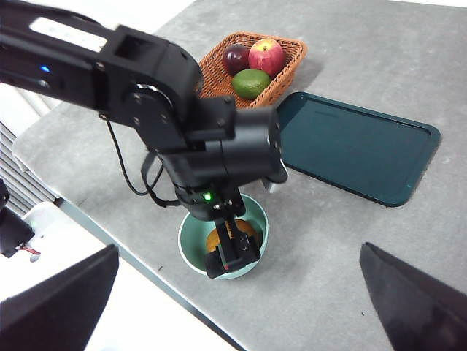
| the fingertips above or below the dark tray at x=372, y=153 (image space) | below |
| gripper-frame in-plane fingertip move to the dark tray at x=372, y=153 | right: 20 cm, then down: 8 cm |
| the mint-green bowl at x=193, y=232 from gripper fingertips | 34 cm |
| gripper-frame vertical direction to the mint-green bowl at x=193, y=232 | down |
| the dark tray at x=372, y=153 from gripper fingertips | 44 cm |
